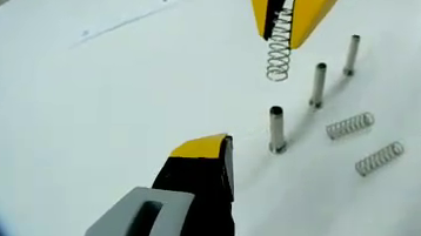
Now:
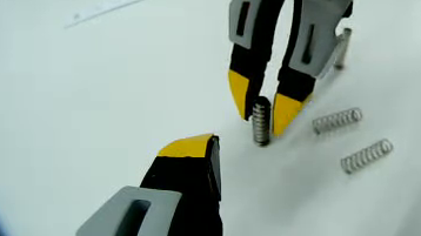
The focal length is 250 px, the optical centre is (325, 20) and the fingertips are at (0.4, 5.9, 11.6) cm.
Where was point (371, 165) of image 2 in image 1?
[384, 167]
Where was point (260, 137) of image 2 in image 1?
[275, 145]
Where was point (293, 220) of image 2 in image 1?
[309, 223]
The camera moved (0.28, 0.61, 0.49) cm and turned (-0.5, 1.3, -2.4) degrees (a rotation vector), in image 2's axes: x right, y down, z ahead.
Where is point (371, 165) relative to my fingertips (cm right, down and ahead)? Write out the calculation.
Same point in image 1: (384, 167)
Lens distortion: too large to triangulate
Estimated depth: about 21.0 cm
Right of the camera: about 4.5 cm
Down from the camera: about 14.1 cm
Offset = (right, down, depth) - fingertips = (4.5, 14.1, 21.0) - (0.4, 5.9, 11.6) = (4.1, 8.2, 9.4) cm
Between the fingers? no
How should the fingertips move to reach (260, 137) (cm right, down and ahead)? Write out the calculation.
Same point in image 1: (275, 145)
Lens distortion: too large to triangulate
Estimated depth: about 20.5 cm
Right of the camera: about -5.9 cm
Down from the camera: about 10.8 cm
Offset = (right, down, depth) - fingertips = (-5.9, 10.8, 20.5) - (0.4, 5.9, 11.6) = (-6.3, 4.9, 8.9) cm
Between the fingers? no
